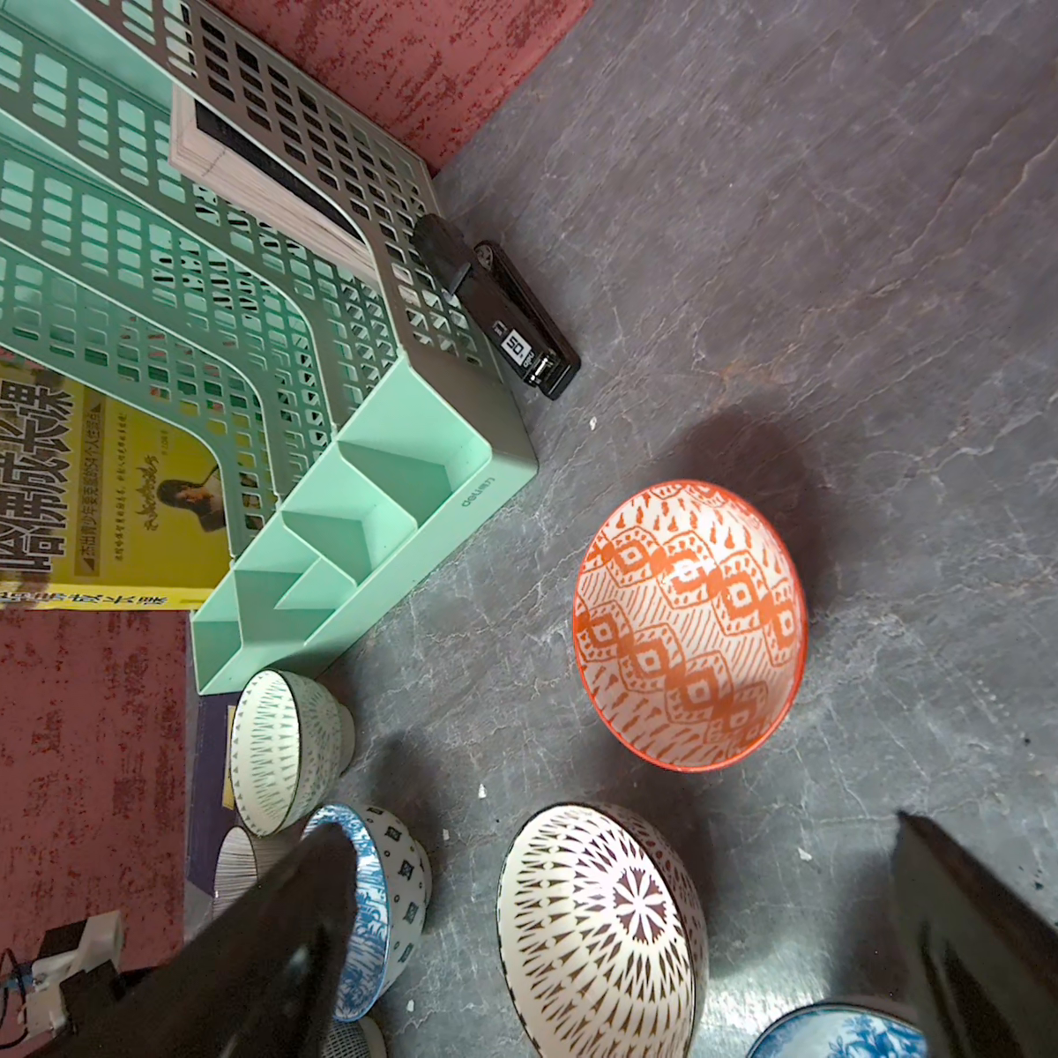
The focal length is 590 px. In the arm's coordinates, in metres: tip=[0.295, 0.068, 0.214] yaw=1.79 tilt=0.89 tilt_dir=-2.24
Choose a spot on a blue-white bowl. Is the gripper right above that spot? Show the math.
Blue-white bowl: pixel (845, 1019)
Where the gripper would land: (908, 721)
Gap right in the picture ≈ -0.021 m
Gap up in the picture ≈ -0.097 m
Picture right, in the arm's axes = (cos(yaw), sin(yaw)) = (cos(1.79), sin(1.79)) = (-0.217, 0.976)
Picture up, in the arm's axes = (-sin(yaw), cos(yaw)) = (-0.976, -0.217)
Move = gap right · picture right + gap up · picture up = -0.021 · (-0.217, 0.976) + (-0.097) · (-0.976, -0.217) = (0.099, 0.001) m
Target = tip + move = (0.295, 0.068) + (0.099, 0.001) = (0.394, 0.069) m
Distance to move = √(0.099² + 0.001²) = 0.099 m
Lined up (within 0.02 m)? 0.099 ≥ 0.02, so no
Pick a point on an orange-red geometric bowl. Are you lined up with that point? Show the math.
Orange-red geometric bowl: pixel (691, 600)
Where the gripper would land: (908, 721)
Gap right in the picture ≈ -0.097 m
Gap up in the picture ≈ 0.049 m
Picture right, in the arm's axes = (cos(yaw), sin(yaw)) = (cos(1.79), sin(1.79)) = (-0.217, 0.976)
Picture up, in the arm's axes = (-sin(yaw), cos(yaw)) = (-0.976, -0.217)
Move = gap right · picture right + gap up · picture up = -0.097 · (-0.217, 0.976) + 0.049 · (-0.976, -0.217) = (-0.027, -0.105) m
Target = tip + move = (0.295, 0.068) + (-0.027, -0.105) = (0.268, -0.037) m
Distance to move = √((-0.027)² + (-0.105)²) = 0.108 m
Lined up (within 0.02 m)? 0.108 ≥ 0.02, so no
